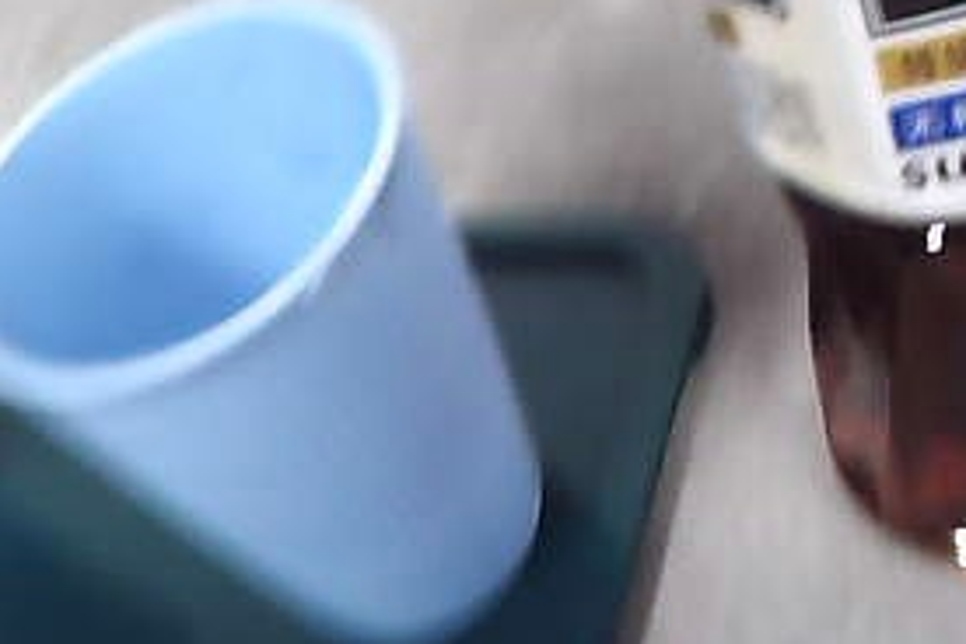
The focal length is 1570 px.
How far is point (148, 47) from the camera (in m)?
0.289
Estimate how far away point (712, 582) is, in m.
0.310
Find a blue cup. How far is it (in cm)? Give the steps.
Pixel: (208, 264)
Edges: (38, 109), (533, 458)
Apparent size = √((533 - 38)² + (458 - 109)²) = 606 px
Physical size ≈ 11.5 cm
Depth = focal length × physical size / apparent size = 1570 × 11.5 / 606 = 29.8 cm
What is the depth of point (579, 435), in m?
0.337
